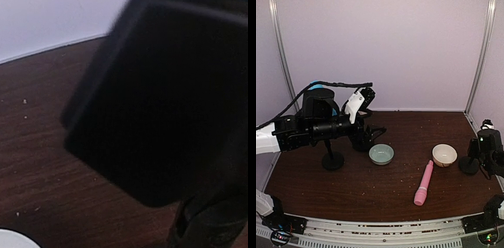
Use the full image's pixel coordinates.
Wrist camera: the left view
Compute the depth of the black microphone stand at 213,234 in camera coordinates.
Depth: 7.9 centimeters.

Let me check the distance from the surface at 215,197 to the black microphone stand at 213,234.
That's roughly 1.5 centimeters.

Straight-line distance, the surface at 59,1 to the surface at 111,112?
Around 53.1 centimeters, point to point.

Is the surface at 111,112 out past 5 centimeters from the camera? Answer yes or no.
No.

Compute the depth of the surface at 215,197 in camera coordinates.
Close to 7.1 centimeters.

Please give distance of the surface at 54,138 from the surface at 180,246.
Around 30.0 centimeters, point to point.

